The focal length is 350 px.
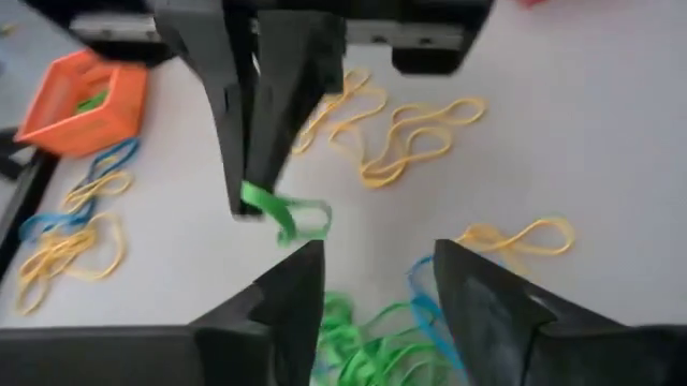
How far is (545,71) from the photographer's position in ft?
1.046

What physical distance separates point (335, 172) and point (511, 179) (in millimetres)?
147

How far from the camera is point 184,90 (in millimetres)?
451

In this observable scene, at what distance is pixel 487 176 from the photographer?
27.6 centimetres

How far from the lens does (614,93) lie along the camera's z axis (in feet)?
0.944

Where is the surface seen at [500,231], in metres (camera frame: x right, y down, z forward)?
(0.111, 0.025, 0.250)

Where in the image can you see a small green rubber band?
[287,212]

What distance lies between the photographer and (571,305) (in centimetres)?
6.5

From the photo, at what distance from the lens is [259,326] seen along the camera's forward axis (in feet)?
0.188

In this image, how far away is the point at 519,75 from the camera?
0.324 meters

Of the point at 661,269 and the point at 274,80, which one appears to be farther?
the point at 661,269

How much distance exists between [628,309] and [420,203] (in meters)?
0.146

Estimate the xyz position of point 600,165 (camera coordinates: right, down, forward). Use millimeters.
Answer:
(190, -23, 258)

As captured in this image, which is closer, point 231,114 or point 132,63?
point 231,114

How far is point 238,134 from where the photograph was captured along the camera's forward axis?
0.130 m

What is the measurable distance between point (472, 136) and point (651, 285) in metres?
0.159

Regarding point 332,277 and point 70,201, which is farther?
point 70,201

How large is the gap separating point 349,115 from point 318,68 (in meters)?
0.208
